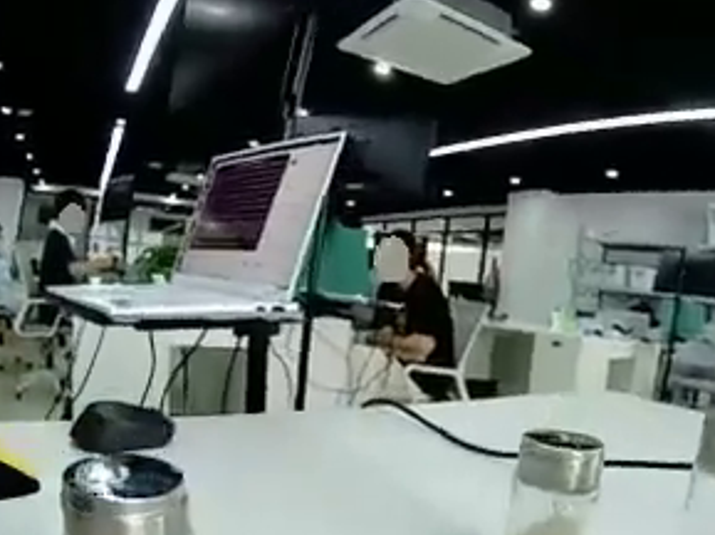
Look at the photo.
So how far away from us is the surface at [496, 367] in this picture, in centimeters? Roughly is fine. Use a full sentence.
Seen from the camera, the surface at [496, 367] lies at a depth of 393 centimeters.
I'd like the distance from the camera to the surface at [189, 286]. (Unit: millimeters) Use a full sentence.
The surface at [189, 286] has a depth from the camera of 787 millimeters.
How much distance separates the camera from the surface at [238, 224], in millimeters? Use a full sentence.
The distance between the lens and the surface at [238, 224] is 786 millimeters.
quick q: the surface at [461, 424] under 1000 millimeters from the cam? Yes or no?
Yes.
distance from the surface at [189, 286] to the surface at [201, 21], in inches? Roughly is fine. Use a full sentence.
In the real scene, the surface at [189, 286] and the surface at [201, 21] are separated by 20 inches, point to point.
